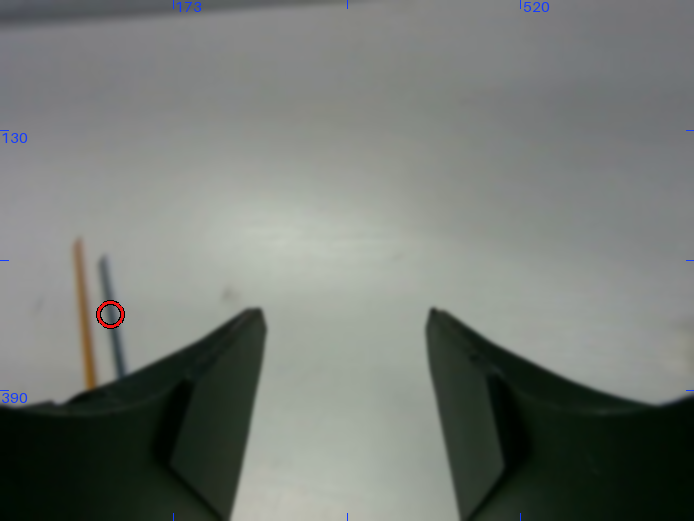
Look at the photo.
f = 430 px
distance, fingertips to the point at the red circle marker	30 centimeters
